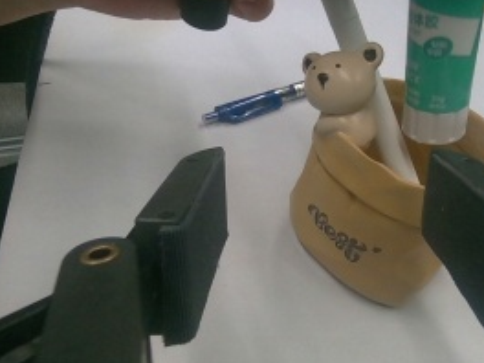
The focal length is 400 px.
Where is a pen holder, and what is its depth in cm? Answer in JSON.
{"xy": [356, 206], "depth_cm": 15.7}
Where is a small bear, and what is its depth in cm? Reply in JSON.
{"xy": [340, 72], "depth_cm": 14.4}
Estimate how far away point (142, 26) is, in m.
0.380
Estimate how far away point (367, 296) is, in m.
0.180
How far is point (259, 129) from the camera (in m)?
0.279
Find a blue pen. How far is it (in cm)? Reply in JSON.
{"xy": [255, 105], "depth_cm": 28.8}
